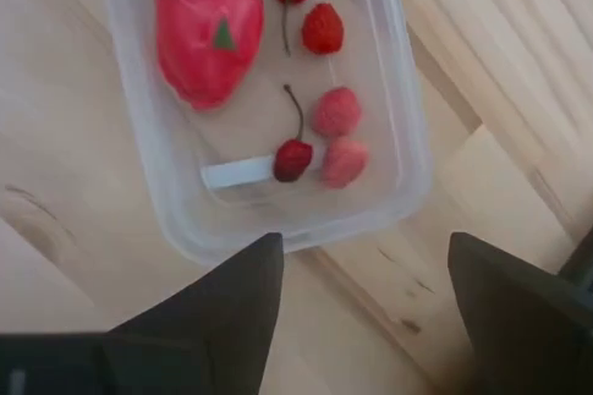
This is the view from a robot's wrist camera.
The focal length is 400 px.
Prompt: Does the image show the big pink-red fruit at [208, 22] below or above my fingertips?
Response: In the image, the big pink-red fruit at [208, 22] is above the fingertips.

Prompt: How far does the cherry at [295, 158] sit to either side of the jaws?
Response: It comes to 3.1 cm to the left.

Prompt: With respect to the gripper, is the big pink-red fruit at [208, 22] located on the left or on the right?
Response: Left!

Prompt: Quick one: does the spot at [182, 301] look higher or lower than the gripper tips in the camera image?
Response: The spot at [182, 301] is lower in the camera image.

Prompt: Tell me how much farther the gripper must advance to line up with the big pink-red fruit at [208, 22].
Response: 8.1 cm along the approach axis.

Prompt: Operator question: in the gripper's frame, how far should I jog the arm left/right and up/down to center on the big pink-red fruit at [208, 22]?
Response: Move the gripper 6.3 cm to the left and 5.8 cm up.

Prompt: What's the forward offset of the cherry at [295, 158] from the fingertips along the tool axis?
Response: Approx. 9.9 cm.

